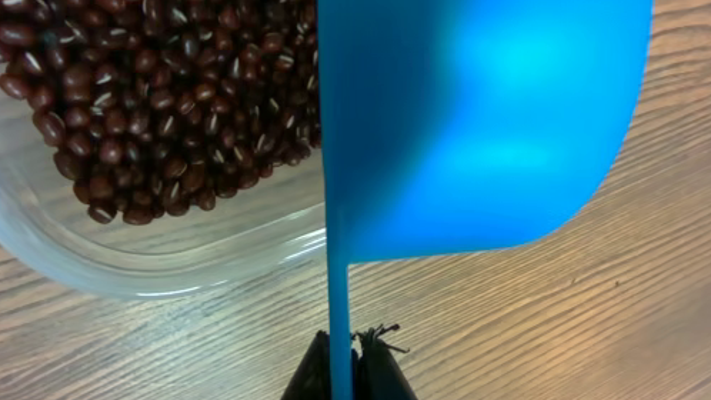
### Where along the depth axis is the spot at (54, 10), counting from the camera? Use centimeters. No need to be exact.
Close to 11 centimeters.

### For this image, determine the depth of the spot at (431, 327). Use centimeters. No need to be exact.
28 centimeters, roughly.

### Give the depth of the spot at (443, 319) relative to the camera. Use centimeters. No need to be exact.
Approximately 28 centimeters.

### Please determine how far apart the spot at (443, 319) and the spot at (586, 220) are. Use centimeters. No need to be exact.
About 11 centimeters, straight-line.

